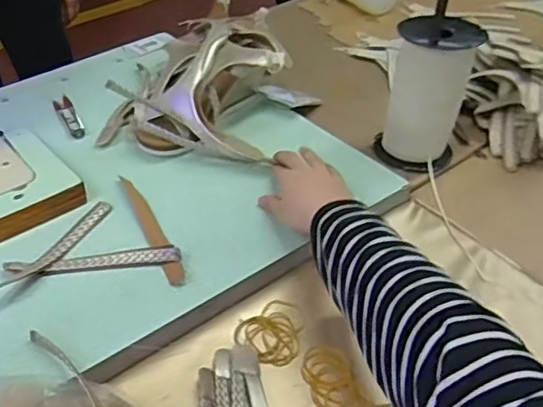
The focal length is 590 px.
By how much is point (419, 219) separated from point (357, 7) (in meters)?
0.58

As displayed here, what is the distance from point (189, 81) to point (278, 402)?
0.39m

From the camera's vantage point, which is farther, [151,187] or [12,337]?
[151,187]

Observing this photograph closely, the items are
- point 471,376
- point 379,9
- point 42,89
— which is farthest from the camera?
point 379,9

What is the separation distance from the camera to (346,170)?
74.9 centimetres

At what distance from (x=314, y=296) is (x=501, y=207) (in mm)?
271

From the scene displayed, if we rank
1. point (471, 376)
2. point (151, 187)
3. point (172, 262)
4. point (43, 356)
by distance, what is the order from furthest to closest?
point (151, 187) > point (172, 262) > point (43, 356) > point (471, 376)

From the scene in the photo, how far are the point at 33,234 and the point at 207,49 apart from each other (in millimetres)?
310

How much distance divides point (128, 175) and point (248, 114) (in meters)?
0.21

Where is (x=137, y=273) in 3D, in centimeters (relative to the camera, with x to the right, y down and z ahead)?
(-13.6, 7.2, 59.1)

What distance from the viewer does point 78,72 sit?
884 millimetres

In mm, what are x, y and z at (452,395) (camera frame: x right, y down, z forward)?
(102, 110, 370)

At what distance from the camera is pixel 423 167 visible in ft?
2.51

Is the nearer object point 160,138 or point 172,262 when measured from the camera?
point 172,262

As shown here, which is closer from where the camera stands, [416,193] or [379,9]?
[416,193]

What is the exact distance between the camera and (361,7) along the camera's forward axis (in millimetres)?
1144

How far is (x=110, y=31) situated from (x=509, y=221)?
83.22 inches

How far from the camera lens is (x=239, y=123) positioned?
816 millimetres

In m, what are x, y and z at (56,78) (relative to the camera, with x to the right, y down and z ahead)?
(-0.333, -0.195, 0.872)

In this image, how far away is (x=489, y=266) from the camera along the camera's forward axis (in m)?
0.67

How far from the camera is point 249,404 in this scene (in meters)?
0.52

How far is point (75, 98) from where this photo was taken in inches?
32.48

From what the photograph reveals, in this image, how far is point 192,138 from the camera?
2.366ft
